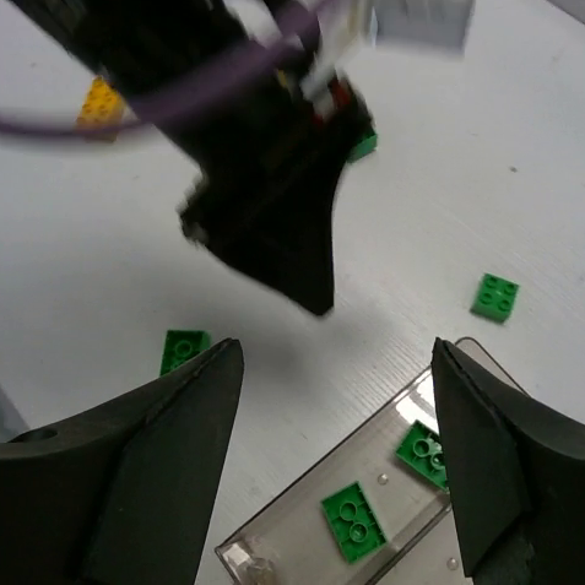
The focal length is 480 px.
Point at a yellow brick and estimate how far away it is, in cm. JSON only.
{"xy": [104, 106], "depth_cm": 48.1}
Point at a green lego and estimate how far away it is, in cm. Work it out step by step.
Pixel: (350, 516)
Opposite edges: (338, 492), (367, 553)
Span in the image = √((367 − 338)² + (553 − 492)²) = 68 px
Real span ≈ 4.6 cm
Distance from the camera = focal length × real span / span in the image = 480 × 4.6 / 68 = 32.5 cm
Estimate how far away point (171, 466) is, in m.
0.092
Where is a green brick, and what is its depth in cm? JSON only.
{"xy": [418, 450], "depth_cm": 36.4}
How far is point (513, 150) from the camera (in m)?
0.484
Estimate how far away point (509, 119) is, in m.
0.498
